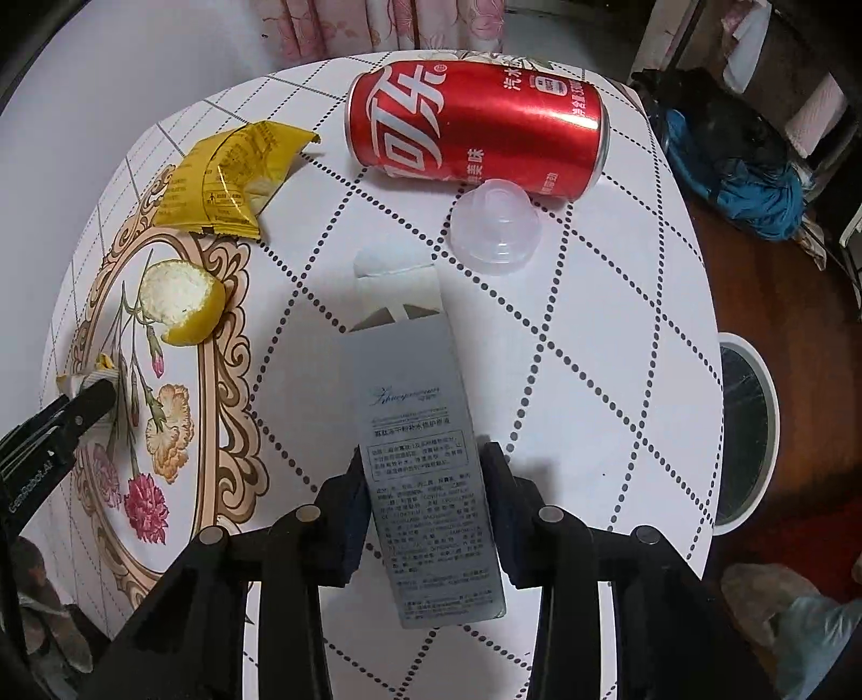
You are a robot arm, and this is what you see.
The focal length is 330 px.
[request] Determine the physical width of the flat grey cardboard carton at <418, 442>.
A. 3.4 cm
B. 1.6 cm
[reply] A
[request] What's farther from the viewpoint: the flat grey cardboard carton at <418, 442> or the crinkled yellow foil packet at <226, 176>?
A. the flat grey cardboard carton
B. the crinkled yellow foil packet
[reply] B
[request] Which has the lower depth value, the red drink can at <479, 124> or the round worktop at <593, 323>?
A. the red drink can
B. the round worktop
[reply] A
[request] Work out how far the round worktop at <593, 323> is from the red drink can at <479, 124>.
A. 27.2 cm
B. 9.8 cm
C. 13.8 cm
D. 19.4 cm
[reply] B
